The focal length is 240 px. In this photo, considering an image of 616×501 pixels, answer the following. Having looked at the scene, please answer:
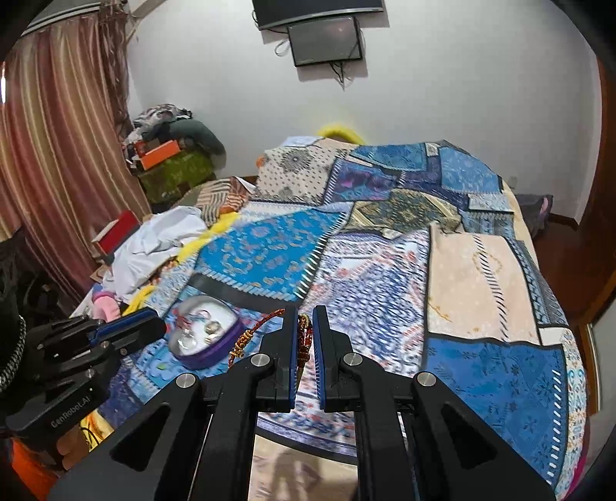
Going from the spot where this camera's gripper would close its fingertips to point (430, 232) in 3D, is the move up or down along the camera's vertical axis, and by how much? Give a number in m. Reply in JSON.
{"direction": "up", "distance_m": 0.069}

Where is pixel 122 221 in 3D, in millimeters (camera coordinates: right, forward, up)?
(-948, 1004, 180)

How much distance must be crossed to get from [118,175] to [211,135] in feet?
2.619

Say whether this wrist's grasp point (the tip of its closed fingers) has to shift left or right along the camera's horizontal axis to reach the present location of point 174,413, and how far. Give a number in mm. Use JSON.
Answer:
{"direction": "left", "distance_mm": 37}

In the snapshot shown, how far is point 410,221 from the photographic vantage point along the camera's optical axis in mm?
434

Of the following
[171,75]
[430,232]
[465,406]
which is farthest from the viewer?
[171,75]

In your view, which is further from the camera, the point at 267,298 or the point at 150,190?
the point at 150,190

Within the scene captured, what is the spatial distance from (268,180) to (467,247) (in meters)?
0.559

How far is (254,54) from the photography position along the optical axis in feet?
3.621

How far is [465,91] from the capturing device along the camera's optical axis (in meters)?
0.873

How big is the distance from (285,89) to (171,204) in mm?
1139

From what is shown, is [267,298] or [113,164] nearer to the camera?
[267,298]

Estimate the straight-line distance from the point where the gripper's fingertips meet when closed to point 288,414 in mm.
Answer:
101

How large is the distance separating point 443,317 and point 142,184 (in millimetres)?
1991

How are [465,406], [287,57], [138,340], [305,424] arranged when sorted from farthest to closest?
1. [287,57]
2. [305,424]
3. [138,340]
4. [465,406]

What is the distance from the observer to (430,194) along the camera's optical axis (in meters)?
0.476

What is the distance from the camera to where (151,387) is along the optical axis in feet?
0.742

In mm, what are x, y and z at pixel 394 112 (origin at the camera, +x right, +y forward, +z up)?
(557, 1147, 842)

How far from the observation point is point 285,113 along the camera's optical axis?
4.454 ft

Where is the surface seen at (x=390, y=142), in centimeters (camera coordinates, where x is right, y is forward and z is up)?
(56.4, 128.9, 69.8)

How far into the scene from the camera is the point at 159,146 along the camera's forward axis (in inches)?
49.68

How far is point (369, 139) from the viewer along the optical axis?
1.323m

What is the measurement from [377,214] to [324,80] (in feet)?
3.843

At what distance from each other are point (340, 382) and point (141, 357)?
1.105 ft

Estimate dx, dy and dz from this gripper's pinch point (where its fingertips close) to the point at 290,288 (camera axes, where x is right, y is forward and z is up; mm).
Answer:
(-15, 210, -11)

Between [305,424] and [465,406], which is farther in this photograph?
[305,424]

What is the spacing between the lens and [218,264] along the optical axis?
0.382m
